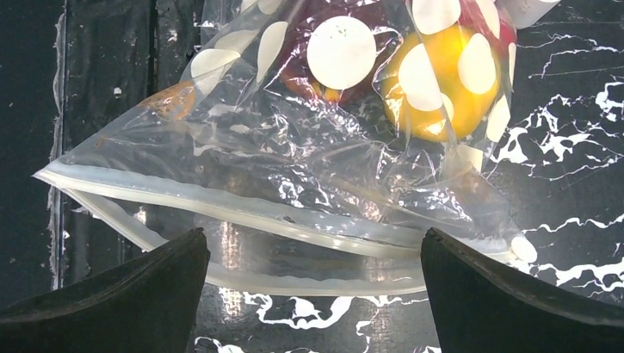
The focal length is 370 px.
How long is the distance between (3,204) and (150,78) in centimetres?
14.0

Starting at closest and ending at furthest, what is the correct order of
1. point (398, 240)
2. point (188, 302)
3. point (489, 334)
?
point (489, 334), point (188, 302), point (398, 240)

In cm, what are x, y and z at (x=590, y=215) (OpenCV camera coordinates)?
(21.0, 3.0, 27.5)

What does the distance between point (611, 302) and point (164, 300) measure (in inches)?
12.45

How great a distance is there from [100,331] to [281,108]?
109 millimetres

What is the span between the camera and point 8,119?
279mm

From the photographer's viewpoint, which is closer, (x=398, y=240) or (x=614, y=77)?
(x=398, y=240)

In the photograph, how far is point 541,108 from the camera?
0.926 ft

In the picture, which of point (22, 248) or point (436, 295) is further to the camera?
point (22, 248)

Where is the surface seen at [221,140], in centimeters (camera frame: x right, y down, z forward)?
(-3.7, -1.5, 15.6)

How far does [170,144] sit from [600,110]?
12.21 inches

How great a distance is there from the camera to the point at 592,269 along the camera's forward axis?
0.271m

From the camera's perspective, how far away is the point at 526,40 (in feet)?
0.941

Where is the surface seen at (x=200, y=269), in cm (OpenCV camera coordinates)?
(-4.1, 3.5, 13.8)

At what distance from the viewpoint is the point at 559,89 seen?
28.4cm

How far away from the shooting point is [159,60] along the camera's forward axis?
29.2cm

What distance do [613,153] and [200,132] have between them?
302 millimetres

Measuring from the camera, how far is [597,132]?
281 millimetres

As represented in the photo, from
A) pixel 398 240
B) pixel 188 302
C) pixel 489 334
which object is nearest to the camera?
pixel 489 334

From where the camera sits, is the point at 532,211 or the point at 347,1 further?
the point at 532,211

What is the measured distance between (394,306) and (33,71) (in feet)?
1.053

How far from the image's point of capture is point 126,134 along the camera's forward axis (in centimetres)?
16.0

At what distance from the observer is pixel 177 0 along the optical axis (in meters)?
0.297
